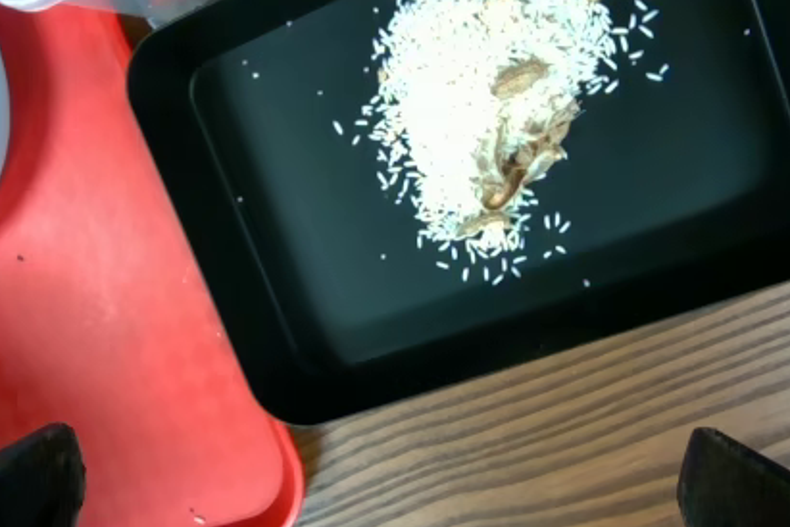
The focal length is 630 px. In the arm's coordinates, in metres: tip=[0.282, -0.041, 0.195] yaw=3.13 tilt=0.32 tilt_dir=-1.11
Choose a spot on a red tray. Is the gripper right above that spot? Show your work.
Red tray: at (50, 326)
Spot straight below the gripper: (446, 241)
Offset right in the picture ≈ -0.214 m
Offset up in the picture ≈ -0.055 m
Picture right, in the arm's axes = (cos(yaw), sin(yaw)) = (cos(3.13), sin(3.13)) = (-1.000, 0.012)
Picture up, in the arm's axes = (-sin(yaw), cos(yaw)) = (-0.012, -1.000)
Move = offset right × picture right + offset up × picture up = -0.214 × (-1.000, 0.012) + (-0.055) × (-0.012, -1.000) = (0.215, 0.052) m
New position = tip + move = (0.282, -0.041) + (0.215, 0.052) = (0.497, 0.011) m
Length of the move = √(0.215² + 0.052²) = 0.221 m
Lined up (within 0.02 m)? 0.221 ≥ 0.02, so no
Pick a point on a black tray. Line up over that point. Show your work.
Black tray: at (725, 183)
Spot straight below the gripper: (446, 241)
Offset right in the picture ≈ 0.120 m
Offset up in the picture ≈ 0.029 m
Picture right, in the arm's axes = (cos(yaw), sin(yaw)) = (cos(3.13), sin(3.13)) = (-1.000, 0.012)
Picture up, in the arm's axes = (-sin(yaw), cos(yaw)) = (-0.012, -1.000)
Move = offset right × picture right + offset up × picture up = 0.120 × (-1.000, 0.012) + 0.029 × (-0.012, -1.000) = (-0.120, -0.028) m
New position = tip + move = (0.282, -0.041) + (-0.120, -0.028) = (0.162, -0.069) m
Length of the move = √((-0.120)² + (-0.028)²) = 0.123 m
Already lined up (within 0.02 m)? 0.123 ≥ 0.02, so no
